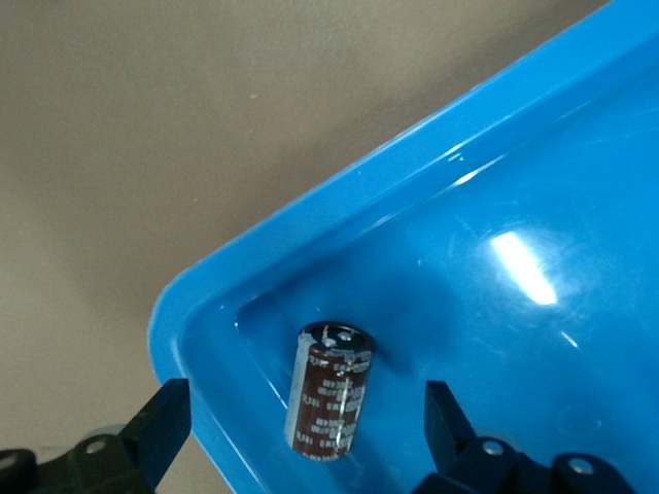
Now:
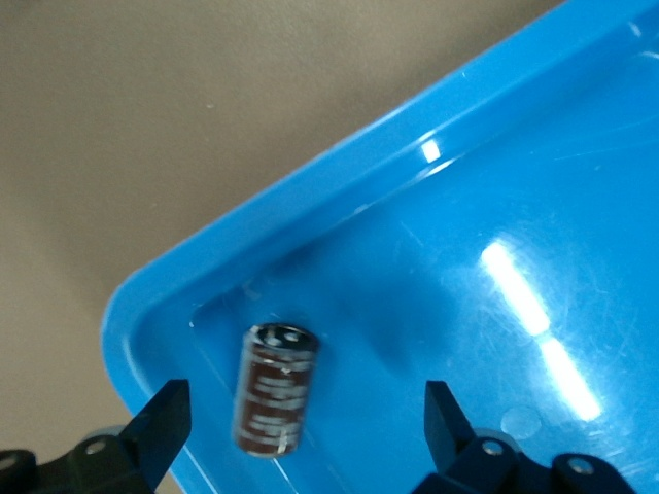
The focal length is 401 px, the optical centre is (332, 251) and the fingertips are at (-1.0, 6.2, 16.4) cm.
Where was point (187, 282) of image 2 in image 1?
[234, 282]
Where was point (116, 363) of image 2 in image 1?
[165, 364]
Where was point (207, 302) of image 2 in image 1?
[253, 300]
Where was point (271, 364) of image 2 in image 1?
[327, 366]
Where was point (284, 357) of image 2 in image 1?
[341, 358]
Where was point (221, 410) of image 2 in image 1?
[271, 412]
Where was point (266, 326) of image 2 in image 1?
[317, 326]
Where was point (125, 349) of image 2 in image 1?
[173, 349]
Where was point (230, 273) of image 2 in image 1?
[274, 273]
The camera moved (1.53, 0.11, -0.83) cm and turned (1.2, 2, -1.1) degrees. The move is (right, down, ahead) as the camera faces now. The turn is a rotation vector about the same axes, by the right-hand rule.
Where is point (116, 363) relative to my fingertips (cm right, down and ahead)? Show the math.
Same point in image 1: (165, 364)
Lens distortion: small
Without the rotation = (165, 364) rotated by (-1.2, -2, 1.1) degrees = (145, 372)
Disparity in x = 145 - 116 = 29 px
Pixels from centre = 145 - 332 = -187 px
Depth = (focal length * move right - pixels from centre * move ahead) / disparity = (401 * 1.53 - (-187) * (-0.83)) / 29 = (613.53 - 155.21) / 29 = 458.32 / 29 = 15.8 cm
Right of the camera = (x - centre x) * depth / focal length = (116 - 332) * 15.8 / 401 = -8.5 cm
Down from the camera = (y - centre y) * depth / focal length = (363 - 251) * 15.8 / 401 = 4.4 cm
From the fingertips = (right, down, depth) - fingertips = (-8.5, 4.4, 15.8) - (-1.0, 6.2, 16.4) = (-7.5, -1.8, -0.6) cm
Would closing now pinch that exact spot? no
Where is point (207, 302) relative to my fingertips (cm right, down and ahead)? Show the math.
Same point in image 1: (253, 300)
Lens distortion: small
Without the rotation = (253, 300) rotated by (-1.2, -2, 1.1) degrees = (237, 307)
Disparity in x = 237 - 207 = 30 px
Pixels from centre = 237 - 332 = -95 px
Depth = (focal length * move right - pixels from centre * move ahead) / disparity = (401 * 1.53 - (-95) * (-0.83)) / 30 = (613.53 - 78.85) / 30 = 534.68 / 30 = 17.8 cm
Right of the camera = (x - centre x) * depth / focal length = (207 - 332) * 17.8 / 401 = -5.5 cm
Down from the camera = (y - centre y) * depth / focal length = (302 - 251) * 17.8 / 401 = 2.3 cm
From the fingertips = (right, down, depth) - fingertips = (-5.5, 2.3, 17.8) - (-1.0, 6.2, 16.4) = (-4.5, -3.9, 1.4) cm
Would closing now pinch that exact spot? no
